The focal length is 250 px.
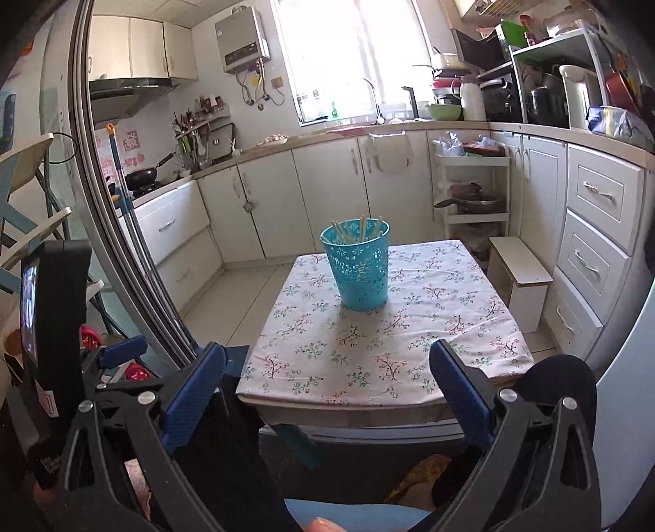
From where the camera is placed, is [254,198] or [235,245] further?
[235,245]

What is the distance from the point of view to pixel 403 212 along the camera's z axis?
1366mm

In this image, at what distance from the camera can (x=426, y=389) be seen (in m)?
0.32

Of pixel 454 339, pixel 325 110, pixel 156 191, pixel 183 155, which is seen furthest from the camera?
pixel 183 155

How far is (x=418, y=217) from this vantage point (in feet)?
4.46

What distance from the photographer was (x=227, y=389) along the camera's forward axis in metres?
0.39

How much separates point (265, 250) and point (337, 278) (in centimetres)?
128.2

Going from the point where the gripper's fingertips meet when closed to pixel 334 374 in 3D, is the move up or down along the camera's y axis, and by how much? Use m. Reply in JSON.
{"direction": "down", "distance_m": 0.128}

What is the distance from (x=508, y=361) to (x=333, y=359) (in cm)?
29.5

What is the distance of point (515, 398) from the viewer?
61 millimetres

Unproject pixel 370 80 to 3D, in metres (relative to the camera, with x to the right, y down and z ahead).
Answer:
(0.316, -1.418, 1.416)

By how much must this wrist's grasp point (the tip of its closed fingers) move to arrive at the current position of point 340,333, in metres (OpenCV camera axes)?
(0.025, 0.079, 0.348)

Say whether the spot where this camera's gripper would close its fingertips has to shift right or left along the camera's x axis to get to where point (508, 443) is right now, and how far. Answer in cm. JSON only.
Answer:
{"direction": "right", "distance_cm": 5.0}

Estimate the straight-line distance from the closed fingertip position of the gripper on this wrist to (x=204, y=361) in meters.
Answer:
0.06

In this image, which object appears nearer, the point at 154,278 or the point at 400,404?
the point at 400,404

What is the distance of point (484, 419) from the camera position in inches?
2.39

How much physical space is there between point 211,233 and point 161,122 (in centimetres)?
128.6

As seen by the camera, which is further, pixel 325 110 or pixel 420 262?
pixel 325 110

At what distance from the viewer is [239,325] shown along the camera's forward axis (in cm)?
125.8

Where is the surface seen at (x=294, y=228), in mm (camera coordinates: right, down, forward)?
(-205, -285, 1565)

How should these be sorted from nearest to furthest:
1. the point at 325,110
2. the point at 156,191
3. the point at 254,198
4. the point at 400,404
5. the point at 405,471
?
the point at 400,404
the point at 405,471
the point at 156,191
the point at 254,198
the point at 325,110

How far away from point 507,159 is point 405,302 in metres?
0.95

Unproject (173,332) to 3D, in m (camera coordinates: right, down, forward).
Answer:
(-0.435, 0.164, 0.604)

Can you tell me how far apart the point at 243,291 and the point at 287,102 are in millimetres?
1453

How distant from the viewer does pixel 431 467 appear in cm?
44.9

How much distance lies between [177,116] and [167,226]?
128.2 centimetres

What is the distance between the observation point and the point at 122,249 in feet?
1.50
